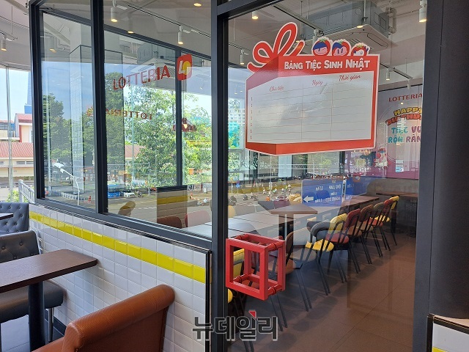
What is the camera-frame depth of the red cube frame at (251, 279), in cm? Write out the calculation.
Edge pixels: (257, 234), (257, 298)
True span parallel to the image plane ≈ 27.4 cm
Span in pixels = 298 − 234 = 64 px
Focal length ≈ 330 px
Depth = focal length × true span ÷ span in pixels = 330 × 27.4 ÷ 64 = 141.3 cm
